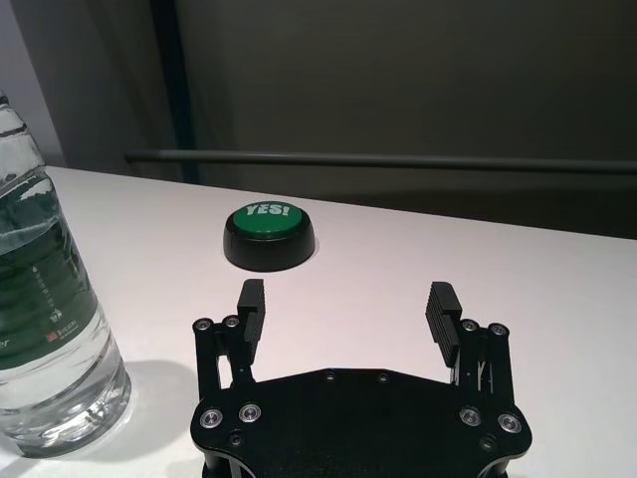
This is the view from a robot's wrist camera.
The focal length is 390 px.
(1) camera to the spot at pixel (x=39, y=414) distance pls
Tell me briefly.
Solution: From where the picture was taken, the spot at pixel (x=39, y=414) is about 19.4 centimetres away.
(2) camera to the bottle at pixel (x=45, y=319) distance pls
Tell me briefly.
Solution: From where the picture was taken, the bottle at pixel (x=45, y=319) is about 17.7 centimetres away.
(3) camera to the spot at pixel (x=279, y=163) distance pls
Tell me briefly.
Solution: From where the picture was taken, the spot at pixel (x=279, y=163) is about 80.9 centimetres away.
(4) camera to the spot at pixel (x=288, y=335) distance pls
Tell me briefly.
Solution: From where the picture was taken, the spot at pixel (x=288, y=335) is about 28.6 centimetres away.
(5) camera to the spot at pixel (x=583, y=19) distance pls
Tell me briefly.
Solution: From where the picture was taken, the spot at pixel (x=583, y=19) is about 64.8 centimetres away.
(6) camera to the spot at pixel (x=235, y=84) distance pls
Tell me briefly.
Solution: From where the picture was taken, the spot at pixel (x=235, y=84) is about 83.0 centimetres away.
